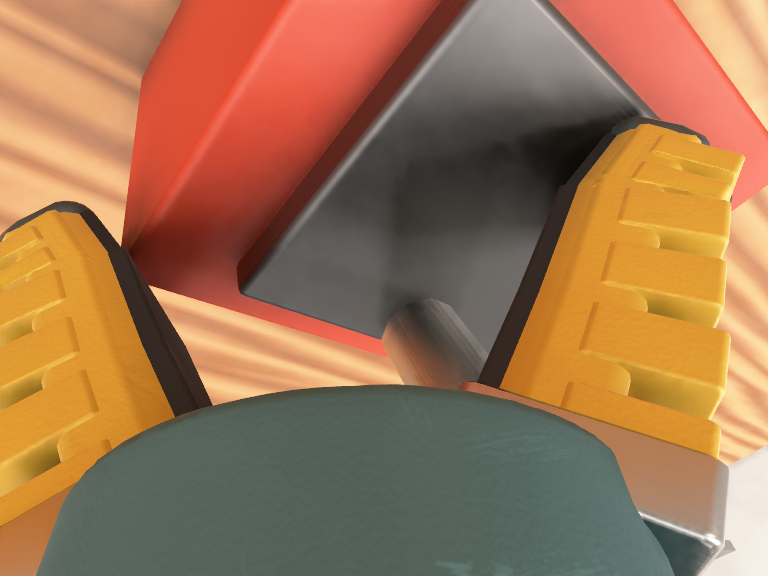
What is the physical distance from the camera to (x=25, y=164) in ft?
0.623

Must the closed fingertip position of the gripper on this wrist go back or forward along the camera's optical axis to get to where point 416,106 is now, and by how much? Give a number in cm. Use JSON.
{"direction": "back", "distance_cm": 2.4}

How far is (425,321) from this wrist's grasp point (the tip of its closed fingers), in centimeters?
2.7

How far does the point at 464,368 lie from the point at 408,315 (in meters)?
0.021

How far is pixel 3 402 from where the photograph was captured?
0.077m

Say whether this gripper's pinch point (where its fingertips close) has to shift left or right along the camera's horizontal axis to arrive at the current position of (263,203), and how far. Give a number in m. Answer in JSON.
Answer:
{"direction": "left", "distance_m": 0.018}

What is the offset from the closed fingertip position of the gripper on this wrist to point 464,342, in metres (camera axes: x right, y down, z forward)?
(0.024, 0.024, 0.003)

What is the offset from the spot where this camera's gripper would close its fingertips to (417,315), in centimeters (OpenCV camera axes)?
(1.4, 1.8, 1.0)

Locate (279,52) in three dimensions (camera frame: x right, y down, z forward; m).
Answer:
(-0.017, -0.039, 0.092)

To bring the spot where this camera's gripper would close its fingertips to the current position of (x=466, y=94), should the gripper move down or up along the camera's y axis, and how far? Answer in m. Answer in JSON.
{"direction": "up", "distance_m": 0.021}

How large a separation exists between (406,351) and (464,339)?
0.013m

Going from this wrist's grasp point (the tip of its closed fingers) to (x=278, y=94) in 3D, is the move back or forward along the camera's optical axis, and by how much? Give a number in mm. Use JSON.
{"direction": "back", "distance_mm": 20}

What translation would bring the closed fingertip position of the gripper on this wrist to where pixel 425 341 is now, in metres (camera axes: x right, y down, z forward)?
(0.016, 0.024, 0.005)

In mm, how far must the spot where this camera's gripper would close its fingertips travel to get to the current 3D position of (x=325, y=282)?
13

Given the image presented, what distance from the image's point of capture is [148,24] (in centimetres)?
16.7

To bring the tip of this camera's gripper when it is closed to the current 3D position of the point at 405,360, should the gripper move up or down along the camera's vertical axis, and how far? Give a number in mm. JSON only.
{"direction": "down", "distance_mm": 28}

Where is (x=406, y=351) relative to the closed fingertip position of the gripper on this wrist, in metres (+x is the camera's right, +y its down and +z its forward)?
(0.012, 0.026, 0.007)

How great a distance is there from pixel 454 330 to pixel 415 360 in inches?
0.44

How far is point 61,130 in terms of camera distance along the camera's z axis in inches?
7.25

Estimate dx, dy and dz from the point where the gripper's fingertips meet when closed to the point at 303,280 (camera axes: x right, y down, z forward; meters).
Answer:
(-0.011, 0.010, 0.001)
